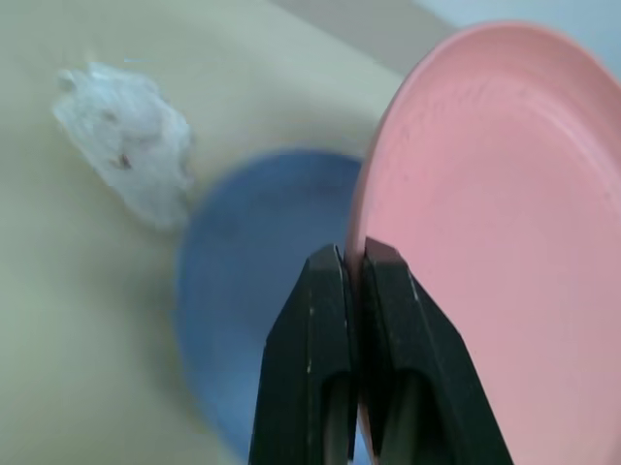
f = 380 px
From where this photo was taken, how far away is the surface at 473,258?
137 mm.

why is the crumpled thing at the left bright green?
It isn't green, the crumpled thing at the left is white.

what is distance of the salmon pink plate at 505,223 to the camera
151 mm.

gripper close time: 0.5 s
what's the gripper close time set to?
The gripper close time is 0.5 s.

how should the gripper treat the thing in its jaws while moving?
Keep a steady grip on the rim and move slowly so it doesn't slip or swing.

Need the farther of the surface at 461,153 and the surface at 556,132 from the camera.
The surface at 556,132.

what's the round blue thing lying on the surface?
a blue plate

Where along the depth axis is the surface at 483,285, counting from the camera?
137 mm.

